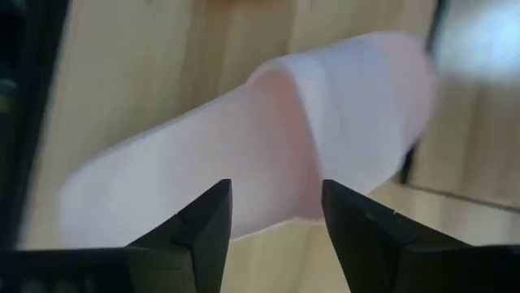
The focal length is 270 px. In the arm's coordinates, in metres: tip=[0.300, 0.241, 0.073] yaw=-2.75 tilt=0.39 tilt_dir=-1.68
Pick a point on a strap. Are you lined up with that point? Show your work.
Strap: pixel (366, 97)
Where the gripper would land: (254, 171)
Error right in the image: about 0.075 m
Error up in the image: about 0.050 m
Image right, in the arm's axes = (cos(yaw), sin(yaw)) = (cos(-2.75), sin(-2.75)) = (-0.924, -0.382)
Image up, in the arm's axes = (-sin(yaw), cos(yaw)) = (0.382, -0.924)
Move = error right * image right + error up * image up = 0.075 * (-0.924, -0.382) + 0.050 * (0.382, -0.924) = (-0.050, -0.075) m
Target = tip + move = (0.300, 0.241) + (-0.050, -0.075) = (0.250, 0.166) m
Distance to move = sqrt((-0.050)^2 + (-0.075)^2) = 0.090 m
Lined up (within 0.02 m)? 0.090 >= 0.02, so no
